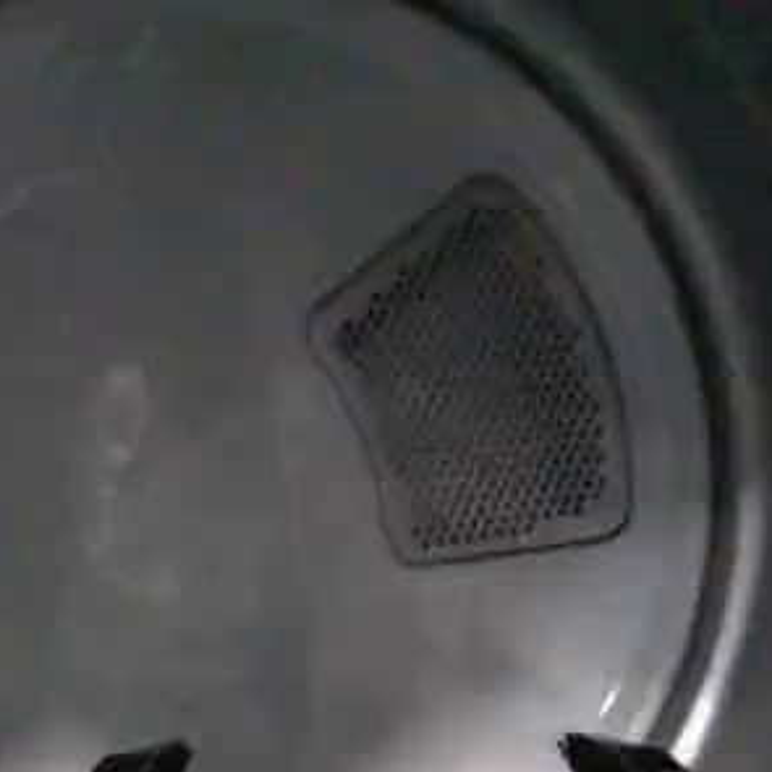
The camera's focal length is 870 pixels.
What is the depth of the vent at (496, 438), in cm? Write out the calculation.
Physical size ≈ 22.5 cm
Endpoints: (411, 229), (542, 551)
Size in the image = √((542 − 411)² + (551 − 229)²) = 348 px
Depth = focal length × physical size ÷ size in the image = 870 × 22.5 ÷ 348 = 56.2 cm
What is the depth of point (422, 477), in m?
0.563
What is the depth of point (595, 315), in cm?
55.3
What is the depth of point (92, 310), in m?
0.517
